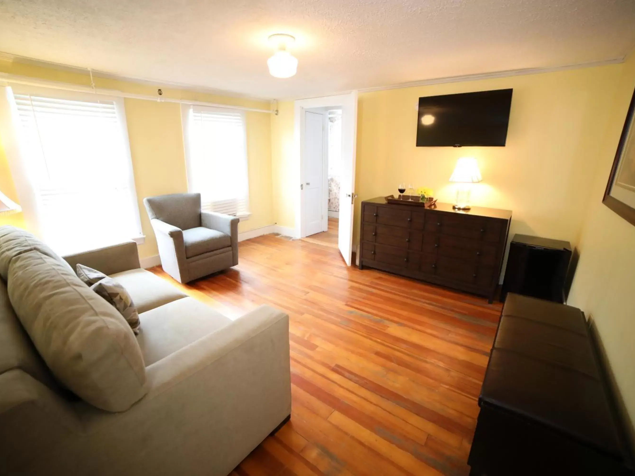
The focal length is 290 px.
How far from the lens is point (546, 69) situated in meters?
2.65

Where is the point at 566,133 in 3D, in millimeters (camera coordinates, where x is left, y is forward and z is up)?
(-2327, 2686, 982)

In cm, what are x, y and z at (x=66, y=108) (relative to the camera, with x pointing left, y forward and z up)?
(244, 280, 126)

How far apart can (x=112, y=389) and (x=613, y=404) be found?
1869 millimetres

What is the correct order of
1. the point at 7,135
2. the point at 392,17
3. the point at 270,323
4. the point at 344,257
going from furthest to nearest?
the point at 344,257, the point at 7,135, the point at 392,17, the point at 270,323

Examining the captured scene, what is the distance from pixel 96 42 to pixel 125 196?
169 cm

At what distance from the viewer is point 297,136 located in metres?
4.51

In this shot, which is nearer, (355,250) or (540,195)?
(540,195)

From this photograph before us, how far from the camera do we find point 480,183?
10.4 ft

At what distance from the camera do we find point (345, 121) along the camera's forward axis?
11.8 feet

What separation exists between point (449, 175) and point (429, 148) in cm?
39

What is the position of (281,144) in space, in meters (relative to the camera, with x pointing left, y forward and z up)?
(0.59, 4.81, 1.57)

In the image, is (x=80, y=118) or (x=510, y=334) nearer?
(x=510, y=334)

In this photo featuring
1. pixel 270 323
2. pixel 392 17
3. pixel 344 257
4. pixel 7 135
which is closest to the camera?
pixel 270 323

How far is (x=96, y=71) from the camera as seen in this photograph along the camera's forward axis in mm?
2859

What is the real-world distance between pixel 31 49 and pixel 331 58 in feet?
7.64

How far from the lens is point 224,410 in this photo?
1196 millimetres

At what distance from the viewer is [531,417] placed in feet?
3.48

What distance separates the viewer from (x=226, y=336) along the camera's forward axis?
1224mm

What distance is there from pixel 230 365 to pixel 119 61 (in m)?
2.85

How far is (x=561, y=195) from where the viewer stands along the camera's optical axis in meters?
2.79

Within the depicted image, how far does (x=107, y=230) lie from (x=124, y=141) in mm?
1018

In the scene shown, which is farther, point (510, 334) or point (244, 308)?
point (244, 308)
